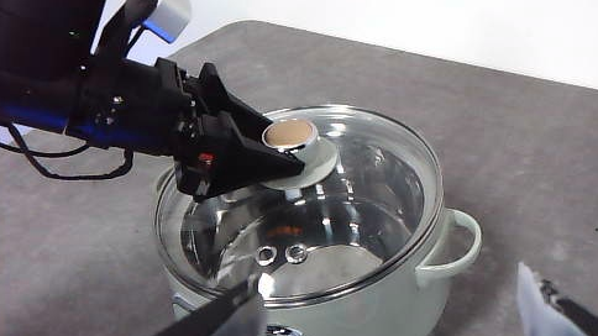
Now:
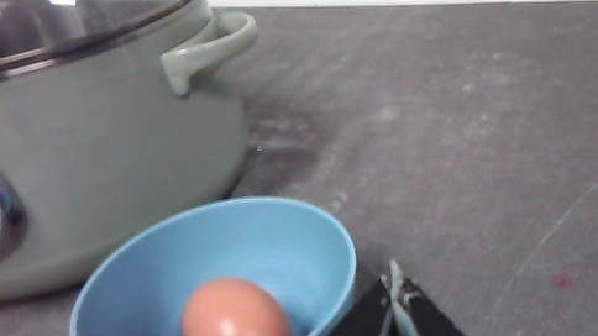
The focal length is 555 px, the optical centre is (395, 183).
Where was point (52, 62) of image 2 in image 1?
[355, 288]
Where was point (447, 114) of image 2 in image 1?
out of view
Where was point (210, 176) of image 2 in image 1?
[426, 329]
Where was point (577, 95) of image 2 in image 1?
out of view
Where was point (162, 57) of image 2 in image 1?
[416, 268]
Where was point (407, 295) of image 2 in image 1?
on the gripper
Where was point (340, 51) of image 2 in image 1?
[522, 149]
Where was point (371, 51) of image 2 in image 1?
[550, 156]
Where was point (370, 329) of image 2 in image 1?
on the gripper
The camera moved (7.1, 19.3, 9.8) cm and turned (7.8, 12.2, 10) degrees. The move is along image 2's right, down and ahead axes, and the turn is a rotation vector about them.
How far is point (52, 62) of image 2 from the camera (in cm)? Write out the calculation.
Same point in image 1: (355, 288)
Lens distortion: small
Without the rotation = (355, 288) rotated by (-7.8, -12.2, -10) degrees = (257, 391)
Parallax in y = 391 - 62 = 329 px
Pixels from centre = 391 - 183 = 208 px
Depth = (focal length × move down - pixels from centre × move ahead) / parallax = (555 × 19.3 - 208 × 9.8) / 329 = (10711.5 - 2038.4) / 329 = 8673.1 / 329 = 26.4 cm
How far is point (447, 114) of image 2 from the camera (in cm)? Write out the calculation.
Same point in image 1: out of view, so can't triangulate
Depth ≈ 48.1 cm
